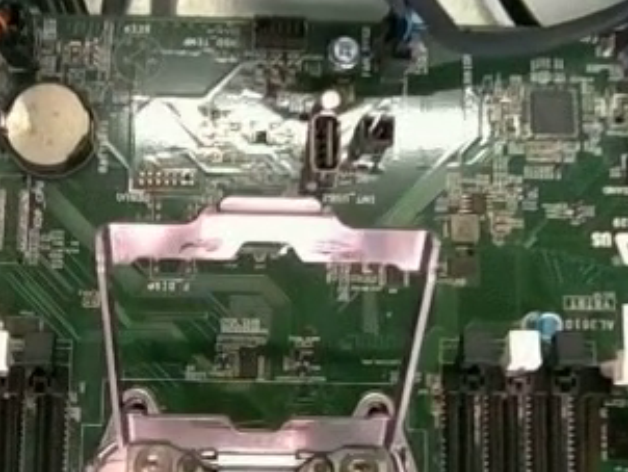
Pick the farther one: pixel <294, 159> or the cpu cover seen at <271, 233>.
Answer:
pixel <294, 159>
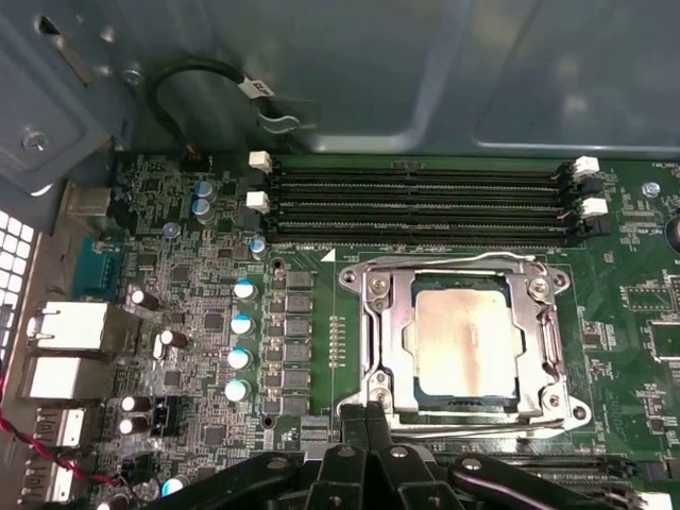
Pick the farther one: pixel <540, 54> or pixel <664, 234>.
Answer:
pixel <664, 234>
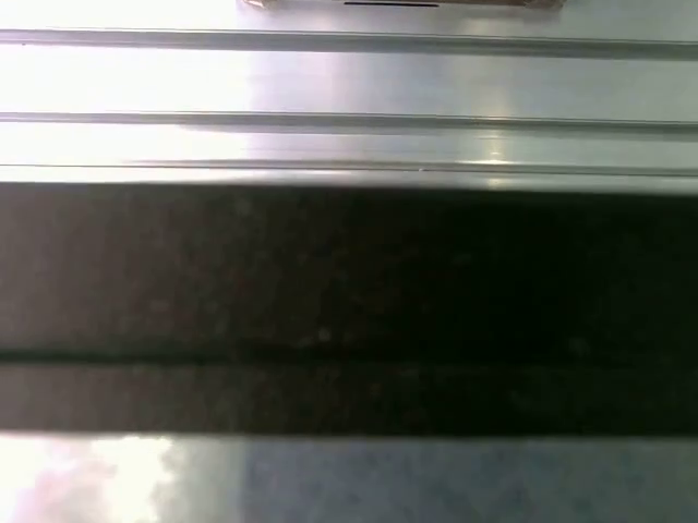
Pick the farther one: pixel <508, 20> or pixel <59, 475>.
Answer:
pixel <508, 20>
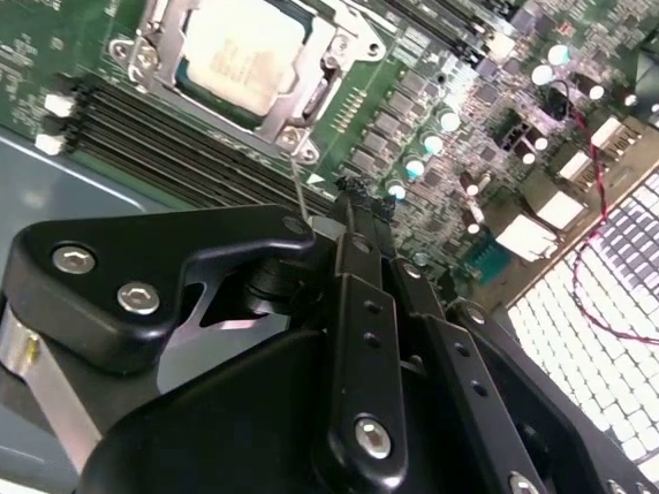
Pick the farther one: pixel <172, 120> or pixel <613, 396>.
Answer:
pixel <172, 120>
